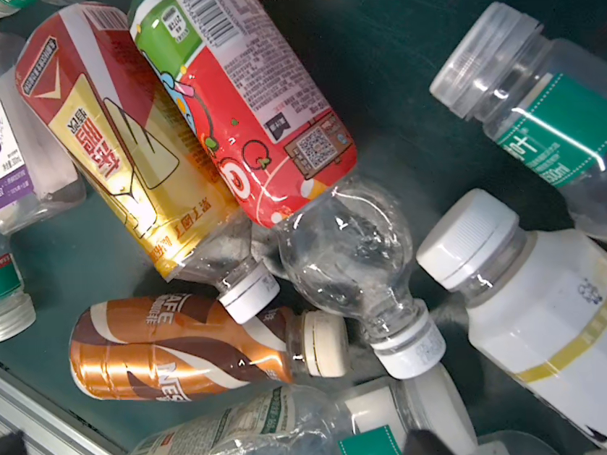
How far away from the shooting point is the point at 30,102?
239 mm

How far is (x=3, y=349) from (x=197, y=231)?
300mm

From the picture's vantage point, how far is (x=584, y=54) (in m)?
0.19

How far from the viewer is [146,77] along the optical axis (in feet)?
0.79

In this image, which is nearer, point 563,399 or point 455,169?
point 563,399

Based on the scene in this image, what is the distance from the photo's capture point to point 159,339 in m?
0.28

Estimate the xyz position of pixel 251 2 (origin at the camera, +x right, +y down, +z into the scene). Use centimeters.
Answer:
(-2.5, -9.6, 21.7)

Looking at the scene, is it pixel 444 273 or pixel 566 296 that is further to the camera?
pixel 444 273

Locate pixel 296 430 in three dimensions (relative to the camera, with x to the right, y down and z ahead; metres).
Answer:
(-0.007, 0.100, 0.271)

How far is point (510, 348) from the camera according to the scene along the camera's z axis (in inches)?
8.30

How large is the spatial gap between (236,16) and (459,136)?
0.383 ft

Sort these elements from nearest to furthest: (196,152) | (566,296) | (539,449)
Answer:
1. (566,296)
2. (196,152)
3. (539,449)

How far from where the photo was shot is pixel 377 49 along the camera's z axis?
245 mm

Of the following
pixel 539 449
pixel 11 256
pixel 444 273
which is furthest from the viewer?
pixel 11 256

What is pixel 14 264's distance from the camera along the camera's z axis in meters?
0.34

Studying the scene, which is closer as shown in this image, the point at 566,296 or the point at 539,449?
the point at 566,296

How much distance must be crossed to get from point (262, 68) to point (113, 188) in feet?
0.32

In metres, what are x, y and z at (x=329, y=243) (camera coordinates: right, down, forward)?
(0.009, 0.006, 0.229)

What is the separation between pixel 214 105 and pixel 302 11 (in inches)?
3.02

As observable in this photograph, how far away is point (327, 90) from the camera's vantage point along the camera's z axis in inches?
10.13

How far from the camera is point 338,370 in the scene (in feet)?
0.89

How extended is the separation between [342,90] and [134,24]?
0.358ft

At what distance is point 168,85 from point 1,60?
0.15 m
